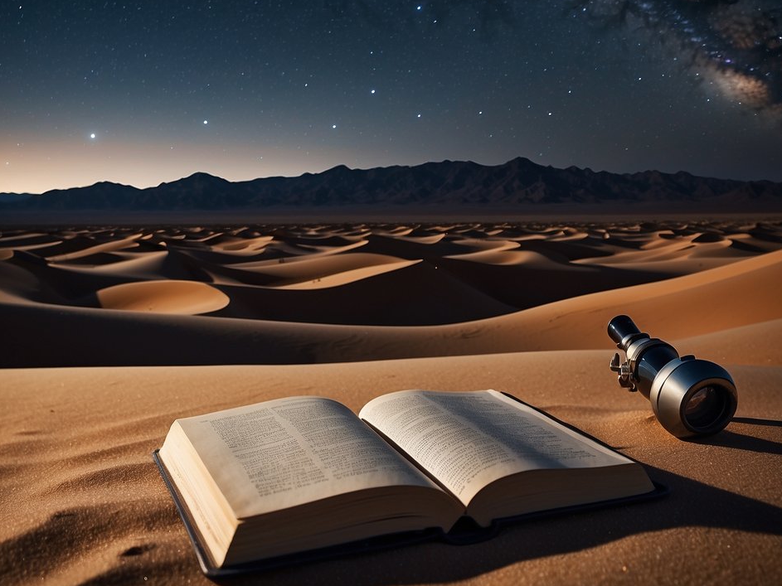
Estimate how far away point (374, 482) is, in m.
0.500
